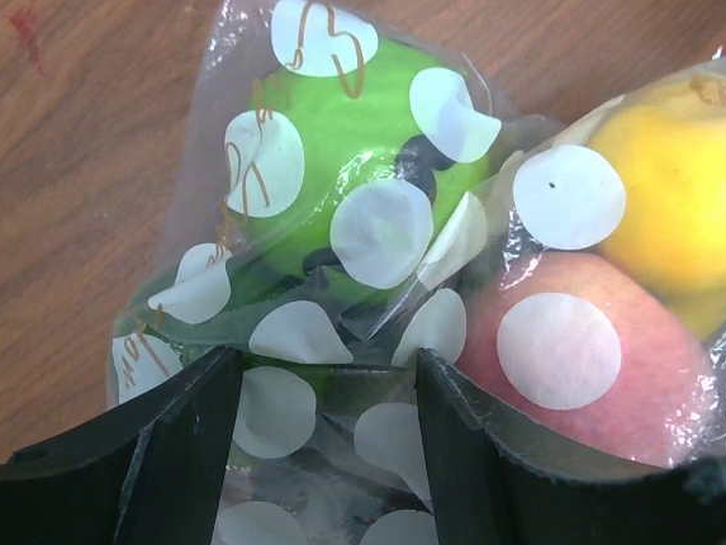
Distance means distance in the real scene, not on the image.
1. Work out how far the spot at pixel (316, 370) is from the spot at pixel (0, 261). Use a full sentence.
A string stretched from the spot at pixel (316, 370) to the spot at pixel (0, 261) would measure 0.148 meters.
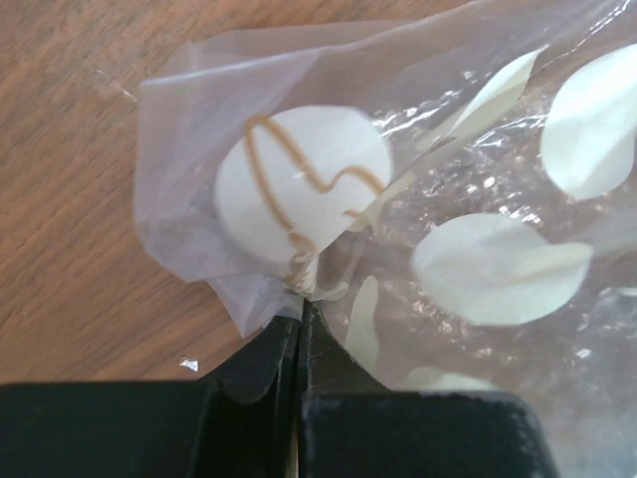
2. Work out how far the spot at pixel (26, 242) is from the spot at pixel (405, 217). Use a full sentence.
A string stretched from the spot at pixel (26, 242) to the spot at pixel (405, 217) would measure 0.125 meters.
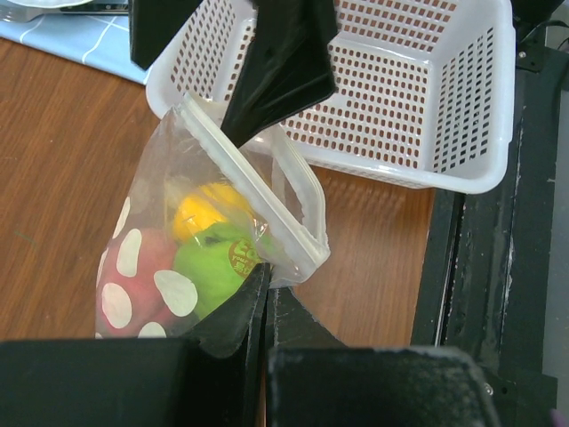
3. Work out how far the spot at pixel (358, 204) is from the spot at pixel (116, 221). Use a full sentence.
A string stretched from the spot at pixel (358, 204) to the spot at pixel (116, 221) would measure 0.279 meters.
